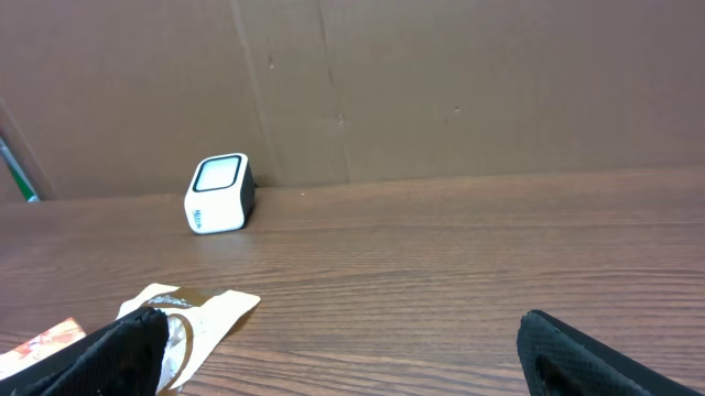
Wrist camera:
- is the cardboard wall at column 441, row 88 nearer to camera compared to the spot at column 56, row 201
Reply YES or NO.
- YES
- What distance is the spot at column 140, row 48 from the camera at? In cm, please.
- 64.0 cm
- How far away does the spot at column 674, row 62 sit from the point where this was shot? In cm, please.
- 47.0 cm
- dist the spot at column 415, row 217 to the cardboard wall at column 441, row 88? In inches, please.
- 8.1 in
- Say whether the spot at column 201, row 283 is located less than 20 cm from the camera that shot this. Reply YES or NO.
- NO
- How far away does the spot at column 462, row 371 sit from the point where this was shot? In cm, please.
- 28.2 cm
